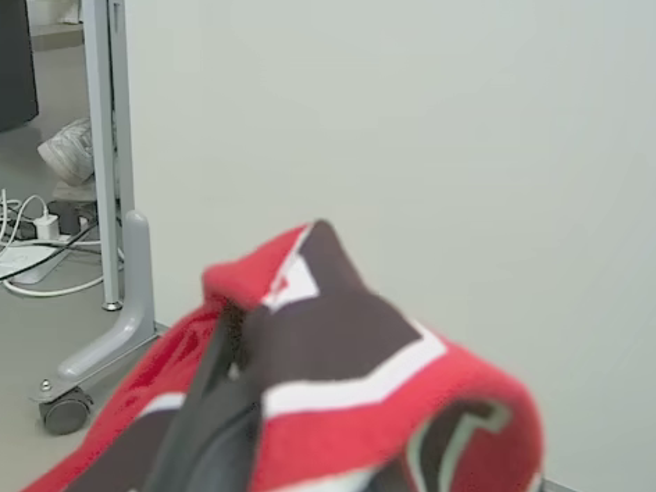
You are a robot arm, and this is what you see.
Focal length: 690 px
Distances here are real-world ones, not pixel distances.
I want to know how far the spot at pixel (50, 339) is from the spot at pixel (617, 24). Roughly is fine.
roughly 89cm
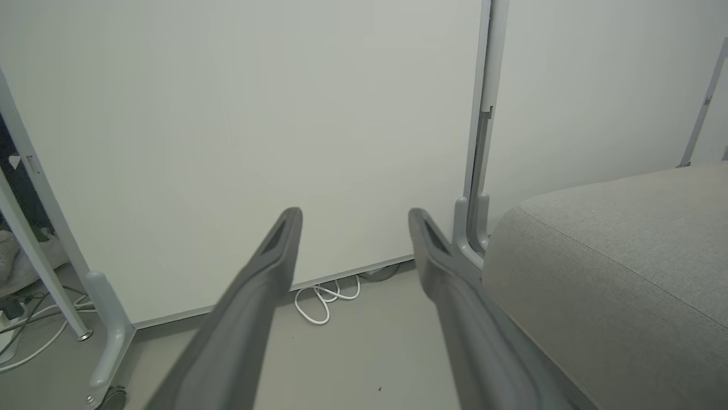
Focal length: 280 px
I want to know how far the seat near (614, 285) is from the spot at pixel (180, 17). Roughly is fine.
roughly 83cm
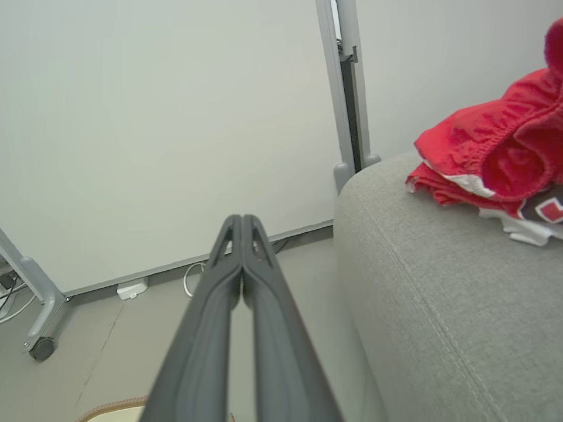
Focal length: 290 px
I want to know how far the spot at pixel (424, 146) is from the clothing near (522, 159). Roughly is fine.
roughly 9cm
